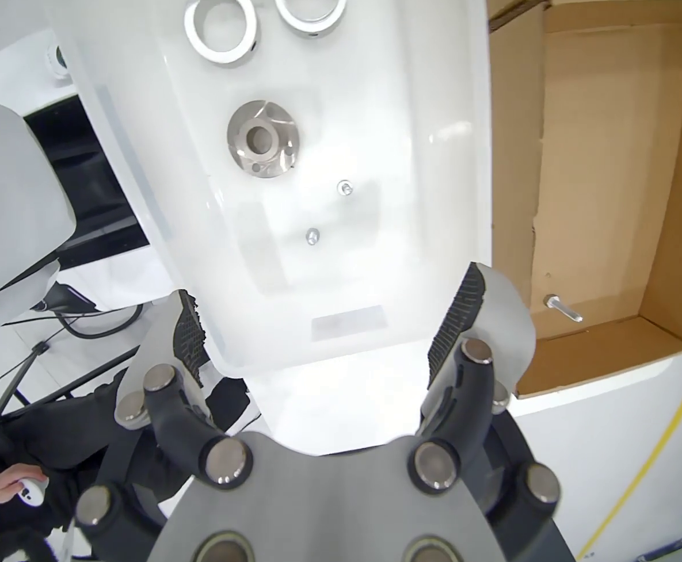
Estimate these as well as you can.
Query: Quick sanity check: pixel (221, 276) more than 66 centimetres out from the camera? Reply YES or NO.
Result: NO.
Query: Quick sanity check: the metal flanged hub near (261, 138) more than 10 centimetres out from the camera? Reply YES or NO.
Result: YES.
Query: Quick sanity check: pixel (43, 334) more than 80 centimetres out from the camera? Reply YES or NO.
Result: YES.
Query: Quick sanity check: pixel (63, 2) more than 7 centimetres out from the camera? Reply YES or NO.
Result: YES.
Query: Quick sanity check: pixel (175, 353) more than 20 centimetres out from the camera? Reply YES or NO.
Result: NO.
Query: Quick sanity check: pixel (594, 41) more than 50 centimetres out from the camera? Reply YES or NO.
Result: NO.
